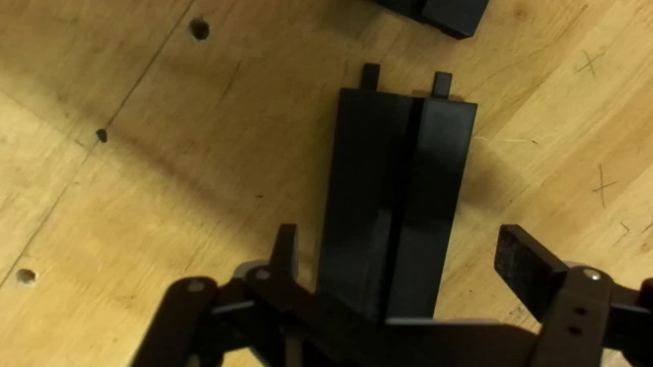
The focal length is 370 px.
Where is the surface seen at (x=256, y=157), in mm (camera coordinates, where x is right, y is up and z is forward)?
(-36, 14, 189)

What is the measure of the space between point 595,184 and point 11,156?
299 millimetres

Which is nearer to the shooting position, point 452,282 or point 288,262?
point 288,262

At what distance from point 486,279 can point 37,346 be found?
0.26 metres

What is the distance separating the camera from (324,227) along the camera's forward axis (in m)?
0.20

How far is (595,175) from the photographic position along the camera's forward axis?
0.20 m

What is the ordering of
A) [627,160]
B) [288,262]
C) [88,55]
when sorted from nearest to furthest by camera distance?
[288,262], [88,55], [627,160]

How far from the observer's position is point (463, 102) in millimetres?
180

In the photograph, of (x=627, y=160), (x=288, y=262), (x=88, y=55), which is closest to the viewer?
(x=288, y=262)

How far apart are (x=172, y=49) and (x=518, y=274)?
0.586ft

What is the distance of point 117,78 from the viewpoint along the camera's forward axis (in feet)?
0.58

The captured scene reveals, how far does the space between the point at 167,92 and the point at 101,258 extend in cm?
9.7

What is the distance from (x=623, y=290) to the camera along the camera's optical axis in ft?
0.38

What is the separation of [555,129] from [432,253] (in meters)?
0.09

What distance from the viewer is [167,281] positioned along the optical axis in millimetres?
204

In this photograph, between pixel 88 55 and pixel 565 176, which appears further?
pixel 565 176

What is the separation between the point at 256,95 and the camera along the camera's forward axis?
18.2cm

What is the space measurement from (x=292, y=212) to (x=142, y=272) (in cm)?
8.8

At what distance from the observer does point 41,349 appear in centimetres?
21.1

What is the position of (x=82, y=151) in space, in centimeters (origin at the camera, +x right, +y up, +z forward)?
(-12.1, 1.7, 18.5)

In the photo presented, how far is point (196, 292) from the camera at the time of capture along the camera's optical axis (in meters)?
0.10

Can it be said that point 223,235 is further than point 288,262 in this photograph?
Yes

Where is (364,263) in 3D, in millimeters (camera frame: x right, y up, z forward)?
(19, -41, 200)
